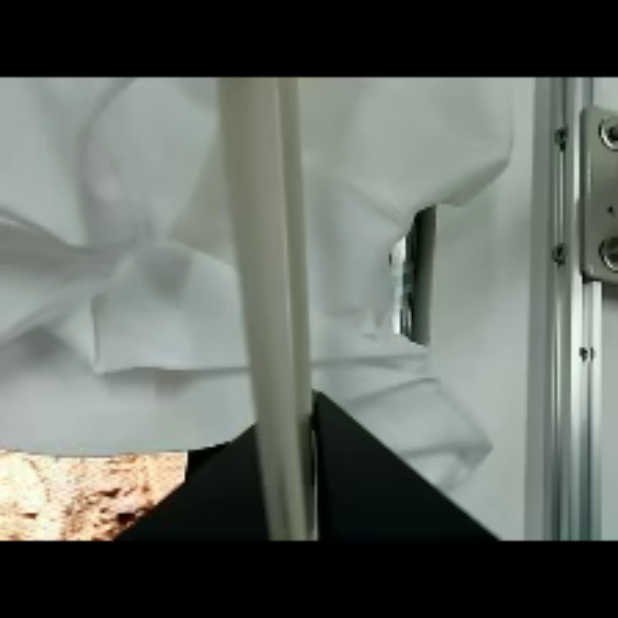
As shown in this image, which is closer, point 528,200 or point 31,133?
point 31,133

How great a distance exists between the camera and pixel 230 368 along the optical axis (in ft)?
0.857

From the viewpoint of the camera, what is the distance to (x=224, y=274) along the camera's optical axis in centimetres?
25.4

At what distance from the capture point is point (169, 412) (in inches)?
10.47

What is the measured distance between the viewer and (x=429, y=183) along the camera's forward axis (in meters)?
0.267

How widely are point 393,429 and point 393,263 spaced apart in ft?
0.321

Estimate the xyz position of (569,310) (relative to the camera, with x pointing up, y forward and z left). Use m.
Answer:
(0.005, 0.340, -0.144)

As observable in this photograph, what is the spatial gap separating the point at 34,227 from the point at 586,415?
10.81 inches

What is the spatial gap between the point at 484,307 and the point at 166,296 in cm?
16.4

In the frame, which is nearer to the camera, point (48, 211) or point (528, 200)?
point (48, 211)

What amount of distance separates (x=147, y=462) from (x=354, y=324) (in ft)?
0.326

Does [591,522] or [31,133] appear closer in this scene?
[31,133]

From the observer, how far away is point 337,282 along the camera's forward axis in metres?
0.260

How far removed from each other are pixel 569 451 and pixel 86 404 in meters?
0.233

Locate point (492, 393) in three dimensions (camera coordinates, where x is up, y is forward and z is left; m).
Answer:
(-0.036, 0.327, -0.100)

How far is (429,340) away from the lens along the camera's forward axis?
0.320 m

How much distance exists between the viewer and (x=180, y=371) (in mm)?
268

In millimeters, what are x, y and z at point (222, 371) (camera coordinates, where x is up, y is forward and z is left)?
(-20, 263, 27)

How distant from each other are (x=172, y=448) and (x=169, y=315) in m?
0.052

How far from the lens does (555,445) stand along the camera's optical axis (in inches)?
13.04

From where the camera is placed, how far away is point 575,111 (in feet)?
1.176
